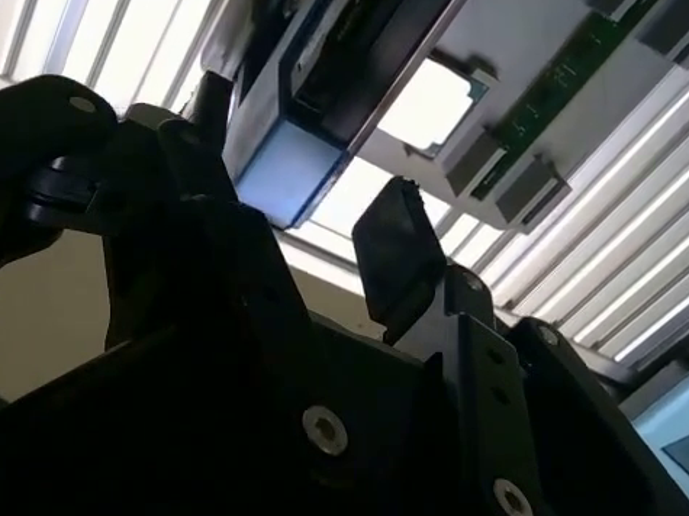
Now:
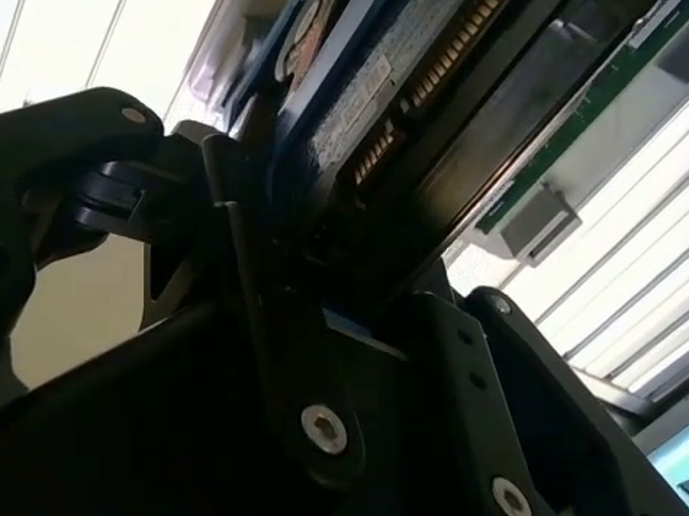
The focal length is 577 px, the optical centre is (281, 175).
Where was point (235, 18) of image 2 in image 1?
[242, 1]
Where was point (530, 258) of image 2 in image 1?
[522, 225]
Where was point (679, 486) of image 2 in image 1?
[663, 451]
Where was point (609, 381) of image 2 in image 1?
[596, 351]
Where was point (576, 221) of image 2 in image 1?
[566, 188]
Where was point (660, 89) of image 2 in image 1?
[642, 61]
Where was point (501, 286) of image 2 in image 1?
[494, 255]
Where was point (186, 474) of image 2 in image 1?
on the gripper
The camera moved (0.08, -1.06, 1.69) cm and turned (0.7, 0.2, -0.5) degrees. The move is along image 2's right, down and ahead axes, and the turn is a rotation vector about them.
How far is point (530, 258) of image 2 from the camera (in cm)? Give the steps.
Match in image 1: (522, 225)
Lens distortion: small
Corrected for the turn = (522, 225) rotated by (-0.7, -0.2, 0.5) degrees = (519, 234)
Parallax in y = 234 − 258 = -24 px
Pixels from centre = 234 − 175 = 59 px
Depth = (focal length × move down − pixels from centre × move ahead) / parallax = (577 × (-1.06) − 59 × 1.69) / (-24) = (-611.62 − 99.71) / (-24) = -711.33 / (-24) = 29.6 cm
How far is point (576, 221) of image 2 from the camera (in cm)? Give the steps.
Match in image 1: (566, 188)
Lens distortion: small
Corrected for the turn = (566, 188) rotated by (-0.7, -0.2, 0.5) degrees = (563, 198)
Parallax in y = 198 − 221 = -23 px
Pixels from centre = 198 − 175 = 23 px
Depth = (focal length × move down − pixels from centre × move ahead) / parallax = (577 × (-1.06) − 23 × 1.69) / (-23) = (-611.62 − 38.87) / (-23) = -650.49 / (-23) = 28.3 cm
